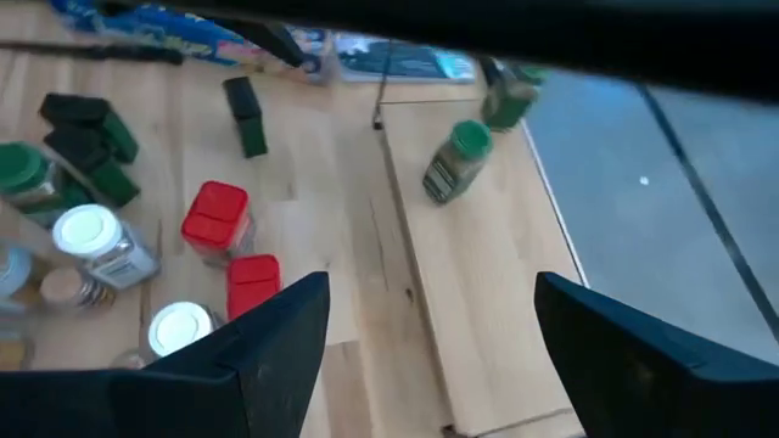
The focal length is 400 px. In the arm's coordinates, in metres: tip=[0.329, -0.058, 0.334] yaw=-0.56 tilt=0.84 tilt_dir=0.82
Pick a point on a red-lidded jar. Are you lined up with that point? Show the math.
Red-lidded jar: at (217, 226)
Spot straight below the gripper: (342, 382)
Offset right in the picture ~ -0.132 m
Offset up in the picture ~ 0.130 m
Picture right, in the arm's axes = (cos(yaw), sin(yaw)) = (cos(-0.56), sin(-0.56)) = (0.847, -0.531)
Picture up, in the arm's axes = (-sin(yaw), cos(yaw)) = (0.531, 0.847)
Move = offset right * picture right + offset up * picture up = -0.132 * (0.847, -0.531) + 0.130 * (0.531, 0.847) = (-0.043, 0.180) m
New position = tip + move = (0.329, -0.058) + (-0.043, 0.180) = (0.286, 0.122) m
Length of the move = sqrt((-0.043)**2 + 0.180**2) = 0.185 m
Lined up (within 0.02 m)? 0.185 >= 0.02, so no
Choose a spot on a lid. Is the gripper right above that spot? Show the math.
Lid: at (88, 229)
Spot straight below the gripper: (342, 382)
Offset right in the picture ~ -0.225 m
Offset up in the picture ~ 0.107 m
Picture right, in the arm's axes = (cos(yaw), sin(yaw)) = (cos(-0.56), sin(-0.56)) = (0.847, -0.531)
Picture up, in the arm's axes = (-sin(yaw), cos(yaw)) = (0.531, 0.847)
Move = offset right * picture right + offset up * picture up = -0.225 * (0.847, -0.531) + 0.107 * (0.531, 0.847) = (-0.134, 0.210) m
New position = tip + move = (0.329, -0.058) + (-0.134, 0.210) = (0.195, 0.152) m
Length of the move = sqrt((-0.134)**2 + 0.210**2) = 0.249 m
Lined up (within 0.02 m)? 0.249 >= 0.02, so no
